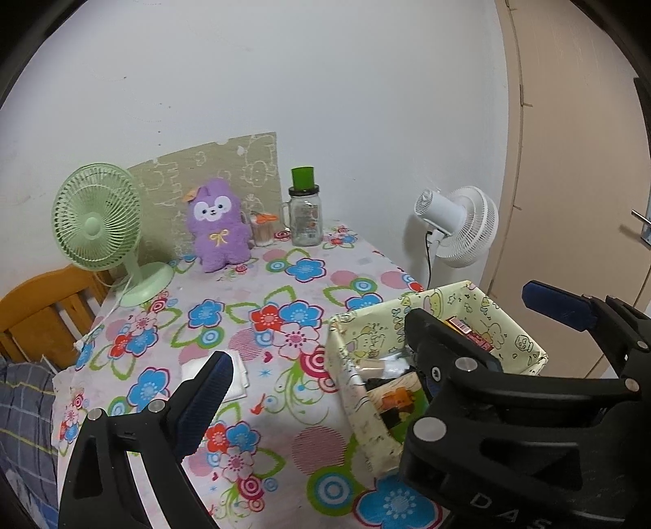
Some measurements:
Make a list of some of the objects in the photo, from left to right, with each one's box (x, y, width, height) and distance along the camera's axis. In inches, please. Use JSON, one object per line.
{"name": "white folded tissue", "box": [181, 349, 68, 53], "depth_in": 11.1}
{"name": "purple plush toy", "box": [187, 178, 65, 95], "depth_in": 19.9}
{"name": "small clear container", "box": [249, 212, 29, 35], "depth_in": 22.9}
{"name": "small clear container", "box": [282, 185, 41, 62], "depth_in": 21.9}
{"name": "white fan", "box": [414, 186, 84, 82], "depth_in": 27.4}

